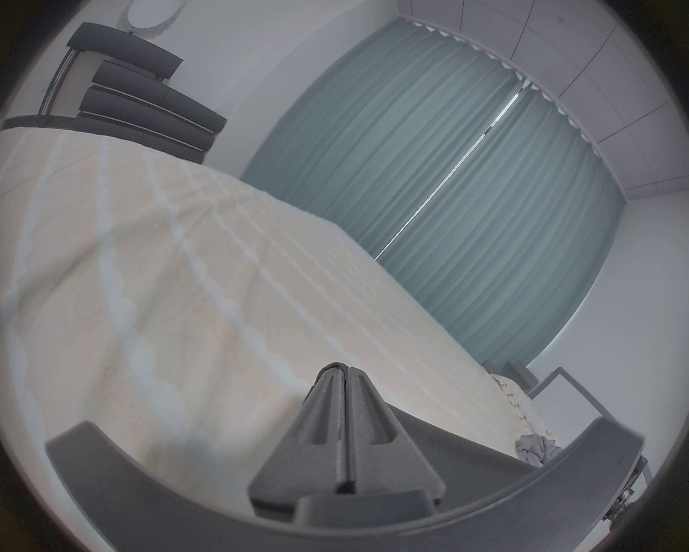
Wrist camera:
What distance is point (272, 132) from the camera at? Answer in a sentence.
The distance from the camera to point (272, 132) comes out to 5.0 feet.
What distance is point (345, 109) from the camera at? Answer in a sentence.
The distance from the camera to point (345, 109) comes out to 4.2 feet.
What distance is point (194, 269) from the camera at? Answer in a sentence.
The distance from the camera to point (194, 269) comes out to 0.4 feet.
What distance is point (309, 313) from the camera at? Answer in a sentence.
The distance from the camera to point (309, 313) comes out to 0.7 feet.
What distance is point (387, 197) from the camera at? Answer in a sentence.
The distance from the camera to point (387, 197) comes out to 4.3 feet.
What distance is point (306, 156) from the camera at? Answer in a sentence.
The distance from the camera to point (306, 156) comes out to 4.8 feet.
Could you tell me how far apart point (306, 156) and point (272, 132) really are? Tell me briefly.
The estimated distance from point (272, 132) to point (306, 156) is 1.8 feet.
